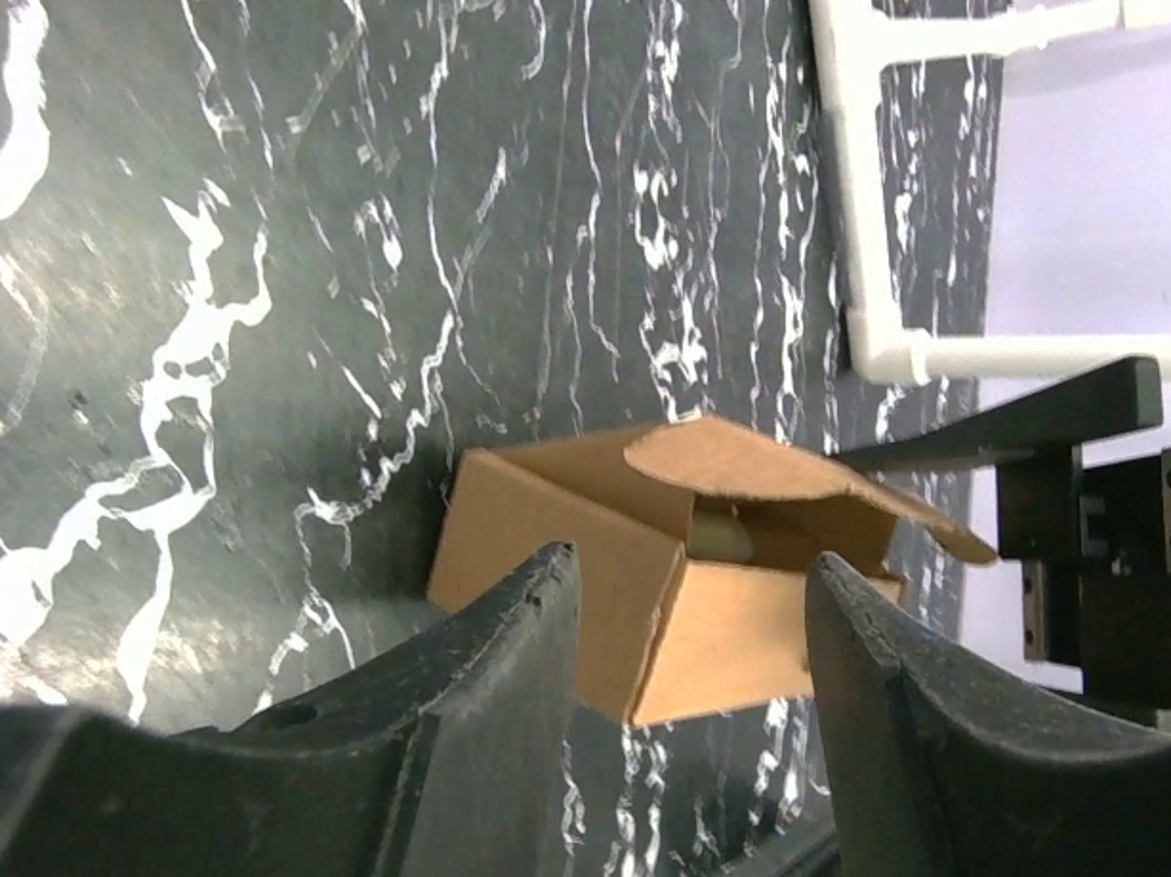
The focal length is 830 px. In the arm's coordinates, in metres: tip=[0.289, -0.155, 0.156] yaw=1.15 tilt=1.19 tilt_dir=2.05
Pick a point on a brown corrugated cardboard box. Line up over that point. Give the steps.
Brown corrugated cardboard box: at (679, 611)
Going straight down, the gripper lands at: (267, 511)
Offset right in the image ≈ 0.063 m
Offset up in the image ≈ -0.028 m
Image right, in the arm's axes = (cos(yaw), sin(yaw)) = (cos(1.15), sin(1.15)) = (0.408, 0.913)
Image up, in the arm's axes = (-sin(yaw), cos(yaw)) = (-0.913, 0.408)
Move = offset right × image right + offset up × image up = 0.063 × (0.408, 0.913) + (-0.028) × (-0.913, 0.408) = (0.051, 0.046) m
Target = tip + move = (0.289, -0.155) + (0.051, 0.046) = (0.340, -0.109) m
Distance to move = √(0.051² + 0.046²) = 0.069 m
Already lined up (within 0.02 m)? 0.069 ≥ 0.02, so no
